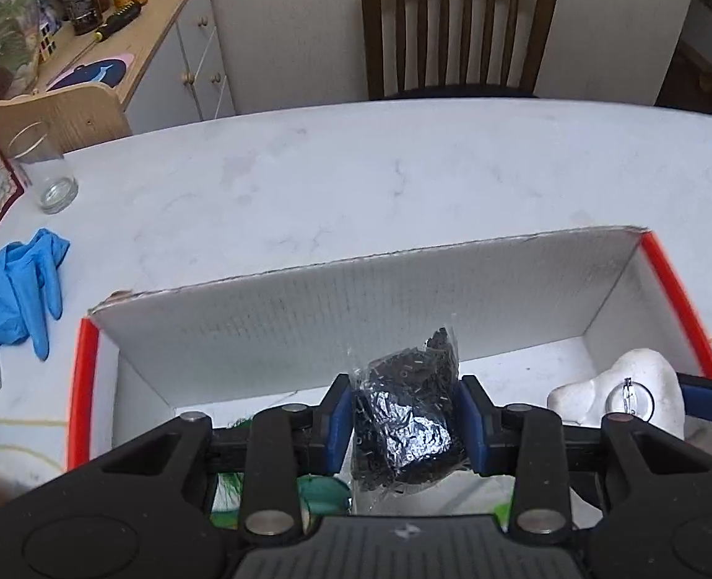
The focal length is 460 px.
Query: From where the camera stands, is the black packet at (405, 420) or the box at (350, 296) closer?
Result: The black packet
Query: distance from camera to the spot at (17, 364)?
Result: ~11.9 inches
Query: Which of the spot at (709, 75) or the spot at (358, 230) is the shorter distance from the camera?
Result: The spot at (358, 230)
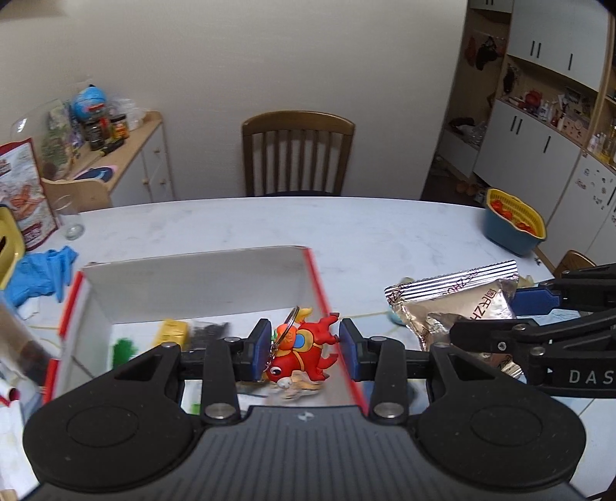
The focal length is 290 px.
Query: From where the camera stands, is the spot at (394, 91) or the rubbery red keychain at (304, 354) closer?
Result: The rubbery red keychain at (304, 354)
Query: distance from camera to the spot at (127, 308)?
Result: ~12.7 inches
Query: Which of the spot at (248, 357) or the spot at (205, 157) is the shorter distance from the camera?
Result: The spot at (248, 357)
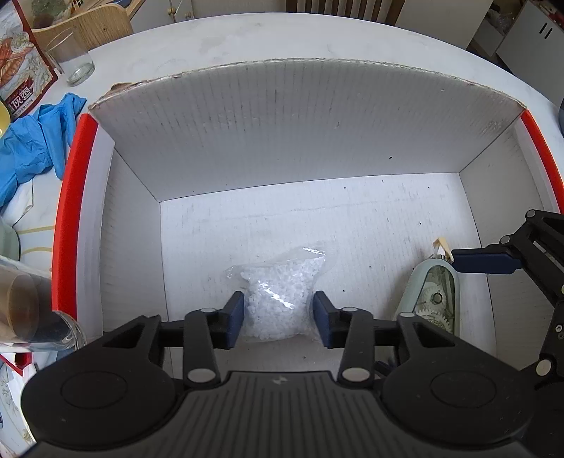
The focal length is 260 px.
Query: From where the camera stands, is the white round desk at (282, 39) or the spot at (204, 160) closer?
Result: The spot at (204, 160)
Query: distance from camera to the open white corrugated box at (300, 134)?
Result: ~5.9 inches
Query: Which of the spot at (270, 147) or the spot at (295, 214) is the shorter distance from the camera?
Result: The spot at (270, 147)
